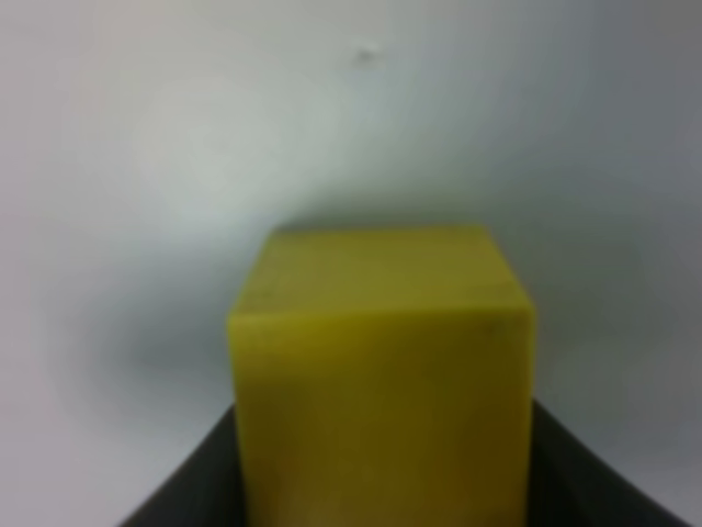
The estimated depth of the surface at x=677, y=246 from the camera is 12.8 centimeters.
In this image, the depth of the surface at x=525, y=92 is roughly 11.9 centimeters.
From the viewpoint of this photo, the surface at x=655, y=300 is 13.1 centimeters away.
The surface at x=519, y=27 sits 11.6 centimeters from the camera.
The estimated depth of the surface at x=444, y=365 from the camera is 9.8 centimeters.
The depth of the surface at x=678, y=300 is 13.1 centimeters.
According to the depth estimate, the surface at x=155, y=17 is 11.6 centimeters from the camera.
